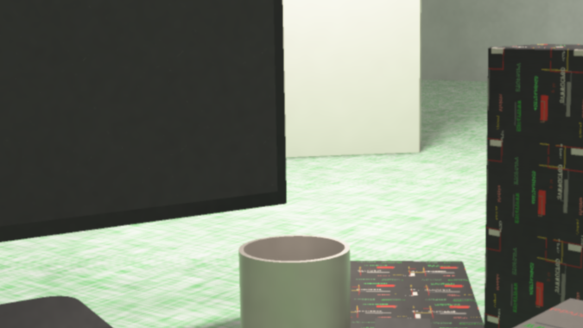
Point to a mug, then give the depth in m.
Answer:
(295,308), 0.561 m

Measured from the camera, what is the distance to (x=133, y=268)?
90.3cm

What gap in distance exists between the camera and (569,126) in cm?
59.4

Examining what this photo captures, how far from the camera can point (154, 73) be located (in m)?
0.715

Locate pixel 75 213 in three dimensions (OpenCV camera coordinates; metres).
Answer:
(-0.159, 0.037, 0.699)

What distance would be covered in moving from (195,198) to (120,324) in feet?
0.376

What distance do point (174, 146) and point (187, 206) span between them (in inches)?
1.96

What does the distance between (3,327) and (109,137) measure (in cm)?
16.3

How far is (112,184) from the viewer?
71.0 centimetres

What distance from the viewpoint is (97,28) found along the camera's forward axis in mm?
689

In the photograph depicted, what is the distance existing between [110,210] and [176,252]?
256mm

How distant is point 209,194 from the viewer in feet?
2.465

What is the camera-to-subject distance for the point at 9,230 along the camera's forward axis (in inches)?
26.66

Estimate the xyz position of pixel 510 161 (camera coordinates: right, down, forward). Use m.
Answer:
(0.147, -0.001, 0.631)

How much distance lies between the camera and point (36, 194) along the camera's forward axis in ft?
2.240
